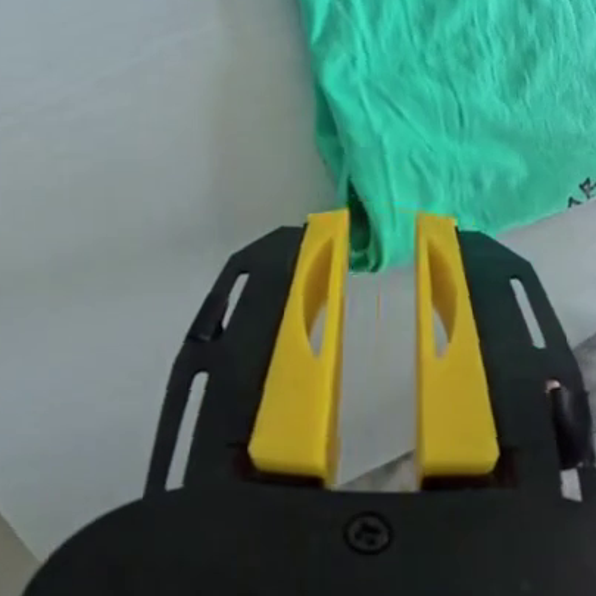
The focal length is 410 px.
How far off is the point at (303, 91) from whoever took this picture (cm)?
23.5 centimeters
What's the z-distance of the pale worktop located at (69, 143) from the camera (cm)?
22.0 centimeters
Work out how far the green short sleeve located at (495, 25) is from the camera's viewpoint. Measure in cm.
23.9 centimeters
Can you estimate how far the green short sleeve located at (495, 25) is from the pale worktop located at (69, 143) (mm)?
305 millimeters
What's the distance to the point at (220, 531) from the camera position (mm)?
56 millimeters
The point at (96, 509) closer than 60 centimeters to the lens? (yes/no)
yes
